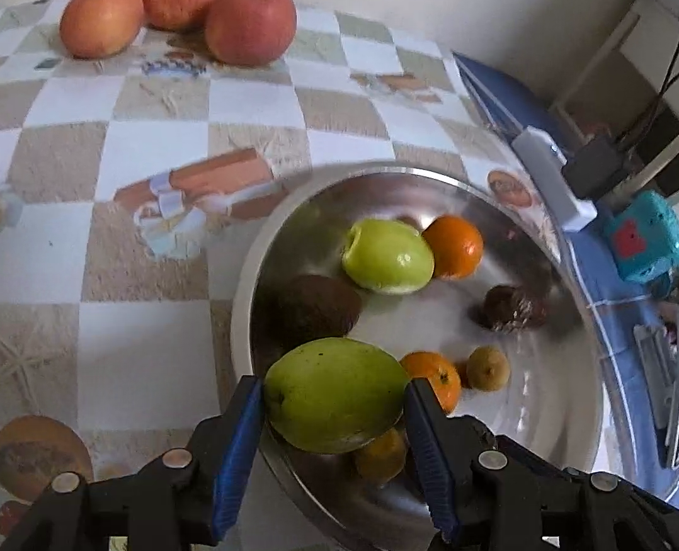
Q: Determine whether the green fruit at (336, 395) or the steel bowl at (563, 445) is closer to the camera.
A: the green fruit
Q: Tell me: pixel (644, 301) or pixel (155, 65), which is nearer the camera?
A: pixel (155, 65)
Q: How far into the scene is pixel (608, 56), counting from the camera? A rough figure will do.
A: 427 mm
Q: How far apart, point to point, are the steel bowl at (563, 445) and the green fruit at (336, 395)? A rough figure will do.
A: 183 mm
